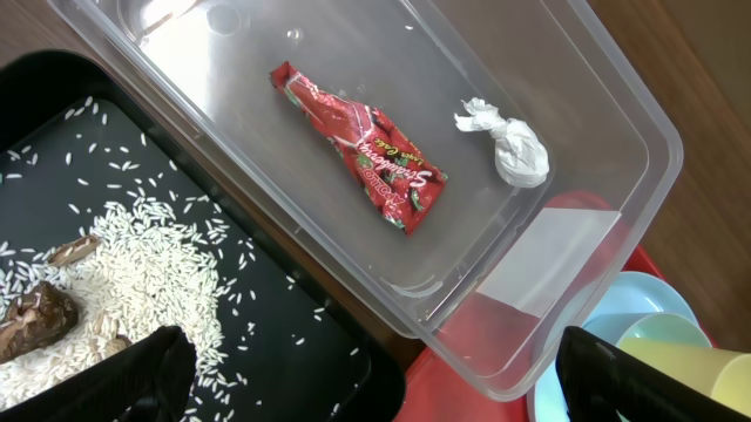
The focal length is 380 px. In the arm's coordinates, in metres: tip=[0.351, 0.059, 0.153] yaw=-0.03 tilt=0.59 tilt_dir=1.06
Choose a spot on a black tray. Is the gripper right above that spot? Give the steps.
Black tray: at (293, 317)
Spot straight below the gripper: (301, 278)
Gap right in the picture ≈ -0.004 m
Gap up in the picture ≈ -0.025 m
Picture right, in the arm's axes = (cos(yaw), sin(yaw)) = (cos(-0.03), sin(-0.03)) = (1.000, -0.030)
Picture up, in the arm's axes = (-sin(yaw), cos(yaw)) = (0.030, 1.000)
Move = gap right · picture right + gap up · picture up = -0.004 · (1.000, -0.030) + (-0.025) · (0.030, 1.000) = (-0.005, -0.025) m
New position = tip + move = (0.351, 0.059) + (-0.005, -0.025) = (0.346, 0.034) m
Length of the move = √((-0.005)² + (-0.025)²) = 0.025 m
Lined up (within 0.02 m)? 0.025 ≥ 0.02, so no
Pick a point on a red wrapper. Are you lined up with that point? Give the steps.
Red wrapper: at (357, 148)
Spot straight below the gripper: (301, 278)
Gap right in the picture ≈ 0.033 m
Gap up in the picture ≈ 0.086 m
Picture right, in the arm's axes = (cos(yaw), sin(yaw)) = (cos(-0.03), sin(-0.03)) = (1.000, -0.030)
Picture up, in the arm's axes = (-sin(yaw), cos(yaw)) = (0.030, 1.000)
Move = gap right · picture right + gap up · picture up = 0.033 · (1.000, -0.030) + 0.086 · (0.030, 1.000) = (0.036, 0.085) m
New position = tip + move = (0.351, 0.059) + (0.036, 0.085) = (0.387, 0.144) m
Length of the move = √(0.036² + 0.085²) = 0.092 m
Lined up (within 0.02 m)? 0.092 ≥ 0.02, so no
